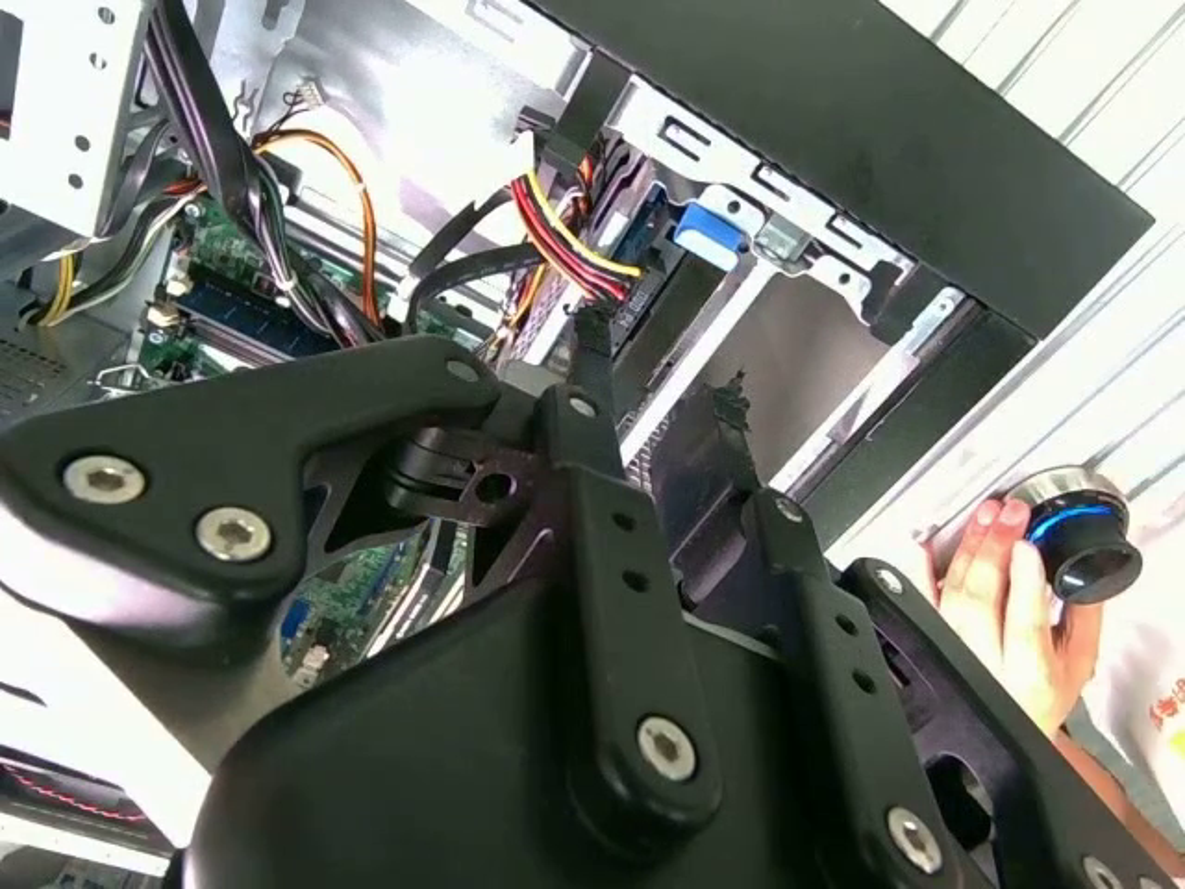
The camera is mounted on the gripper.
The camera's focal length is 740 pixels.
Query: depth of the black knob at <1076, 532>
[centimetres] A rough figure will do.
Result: Approximately 40 cm.
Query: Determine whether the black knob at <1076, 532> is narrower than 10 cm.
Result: yes
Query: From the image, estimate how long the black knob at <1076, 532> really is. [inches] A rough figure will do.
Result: Looks like 3 in.
